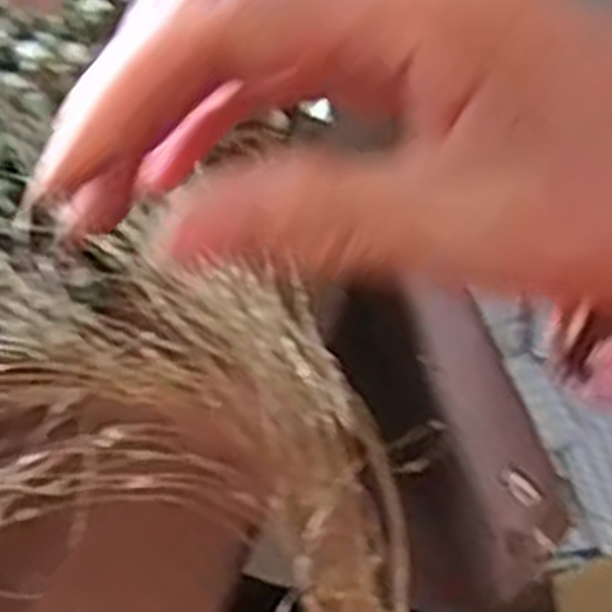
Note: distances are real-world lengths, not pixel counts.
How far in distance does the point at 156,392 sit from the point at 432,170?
0.17 meters

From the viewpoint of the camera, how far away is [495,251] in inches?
8.20

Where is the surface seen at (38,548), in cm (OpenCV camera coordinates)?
(-8.0, 7.3, 35.4)

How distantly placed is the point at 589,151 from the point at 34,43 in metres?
0.20

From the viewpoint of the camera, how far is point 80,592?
35.4 cm

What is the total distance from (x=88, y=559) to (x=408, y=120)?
21.4cm

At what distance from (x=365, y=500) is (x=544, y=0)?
0.668 ft

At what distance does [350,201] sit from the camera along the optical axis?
201 millimetres

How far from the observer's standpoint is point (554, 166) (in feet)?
0.68

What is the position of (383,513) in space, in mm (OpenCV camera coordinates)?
(24, 65, 381)

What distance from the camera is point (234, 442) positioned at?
13.99 inches

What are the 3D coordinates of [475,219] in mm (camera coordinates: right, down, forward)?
(28, -15, 206)

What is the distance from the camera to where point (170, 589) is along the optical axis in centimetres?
36.0

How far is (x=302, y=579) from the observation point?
1.164 ft

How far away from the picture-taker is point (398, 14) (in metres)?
0.20

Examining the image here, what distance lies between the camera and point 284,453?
0.36 m

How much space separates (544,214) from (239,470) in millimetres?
172
